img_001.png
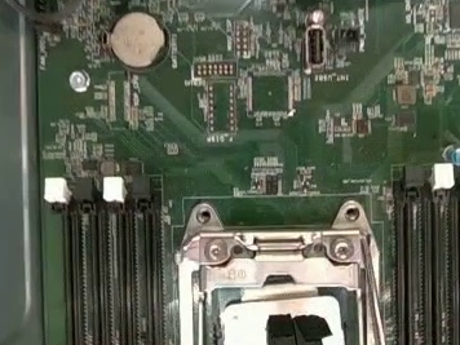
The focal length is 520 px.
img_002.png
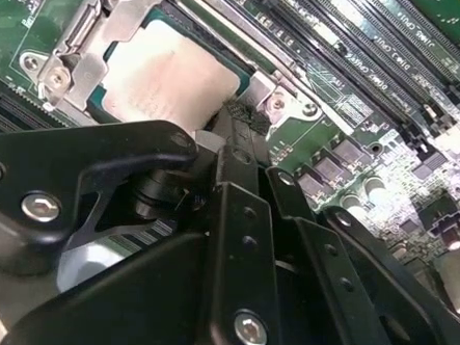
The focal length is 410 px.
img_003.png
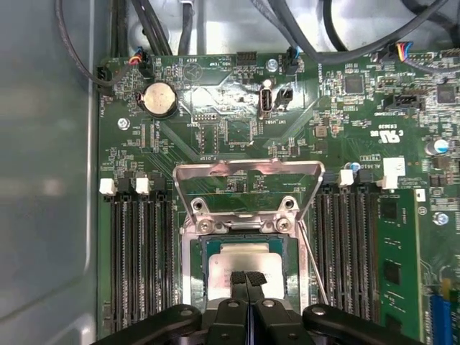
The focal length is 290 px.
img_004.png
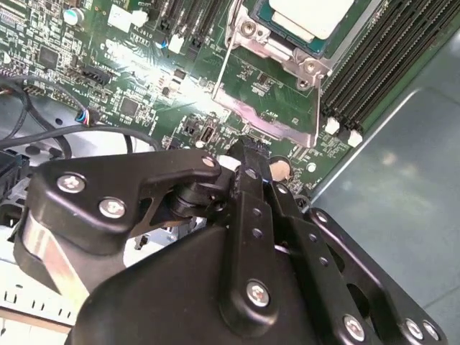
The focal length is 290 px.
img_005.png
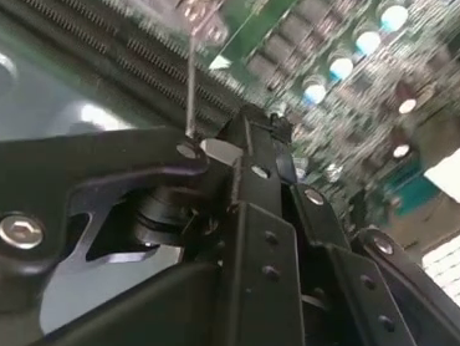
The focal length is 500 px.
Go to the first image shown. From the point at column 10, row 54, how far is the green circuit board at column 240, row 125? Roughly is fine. 9 cm
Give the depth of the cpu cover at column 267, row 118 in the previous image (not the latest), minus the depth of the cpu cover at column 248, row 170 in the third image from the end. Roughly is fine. 4 cm
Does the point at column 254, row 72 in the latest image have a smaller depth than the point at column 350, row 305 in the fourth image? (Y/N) N
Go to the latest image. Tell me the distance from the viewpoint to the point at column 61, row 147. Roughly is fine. 9 cm
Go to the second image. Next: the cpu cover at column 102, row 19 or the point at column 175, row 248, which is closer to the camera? the point at column 175, row 248
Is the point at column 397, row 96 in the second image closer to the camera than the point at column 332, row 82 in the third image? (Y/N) Y
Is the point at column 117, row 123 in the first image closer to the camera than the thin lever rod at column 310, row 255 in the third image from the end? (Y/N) N
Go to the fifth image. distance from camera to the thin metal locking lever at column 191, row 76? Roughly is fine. 20 cm
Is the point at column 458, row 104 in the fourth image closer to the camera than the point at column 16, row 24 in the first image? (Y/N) Y
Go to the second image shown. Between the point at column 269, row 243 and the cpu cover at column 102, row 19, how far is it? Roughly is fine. 10 cm
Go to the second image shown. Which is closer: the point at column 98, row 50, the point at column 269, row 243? the point at column 269, row 243
